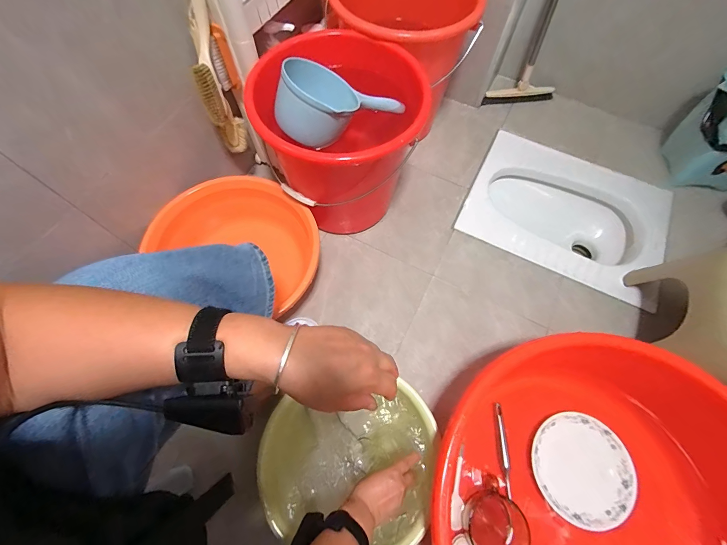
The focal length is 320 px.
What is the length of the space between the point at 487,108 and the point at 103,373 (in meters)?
1.235

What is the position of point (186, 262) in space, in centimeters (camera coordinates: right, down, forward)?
(-20.1, -1.1, 36.3)

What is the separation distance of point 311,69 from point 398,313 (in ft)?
1.842

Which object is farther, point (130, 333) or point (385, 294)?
point (385, 294)

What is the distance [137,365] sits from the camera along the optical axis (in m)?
0.249

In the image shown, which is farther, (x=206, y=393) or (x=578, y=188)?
(x=578, y=188)

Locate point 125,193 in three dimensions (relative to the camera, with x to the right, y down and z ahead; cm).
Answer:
(-43.8, -14.5, 59.1)

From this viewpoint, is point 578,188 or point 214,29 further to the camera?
point 578,188

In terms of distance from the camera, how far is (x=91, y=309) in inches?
9.62

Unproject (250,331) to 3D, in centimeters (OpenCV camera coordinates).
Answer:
(-9.1, 4.7, 25.8)

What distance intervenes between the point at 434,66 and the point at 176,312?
2.559 feet

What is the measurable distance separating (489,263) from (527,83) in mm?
659

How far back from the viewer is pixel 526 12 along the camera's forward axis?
38.46 inches

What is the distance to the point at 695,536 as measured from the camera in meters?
0.615

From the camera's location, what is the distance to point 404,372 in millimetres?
742

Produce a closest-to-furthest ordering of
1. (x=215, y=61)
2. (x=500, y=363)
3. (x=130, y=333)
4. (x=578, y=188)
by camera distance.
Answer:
1. (x=130, y=333)
2. (x=500, y=363)
3. (x=215, y=61)
4. (x=578, y=188)

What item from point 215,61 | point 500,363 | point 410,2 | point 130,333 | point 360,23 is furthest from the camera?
point 410,2

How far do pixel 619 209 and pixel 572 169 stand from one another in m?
0.179

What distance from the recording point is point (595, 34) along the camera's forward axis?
0.942 metres

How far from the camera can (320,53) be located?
69.4 cm

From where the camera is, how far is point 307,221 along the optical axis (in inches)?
32.04

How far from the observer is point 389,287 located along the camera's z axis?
0.825 meters

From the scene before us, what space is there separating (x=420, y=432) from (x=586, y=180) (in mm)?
912
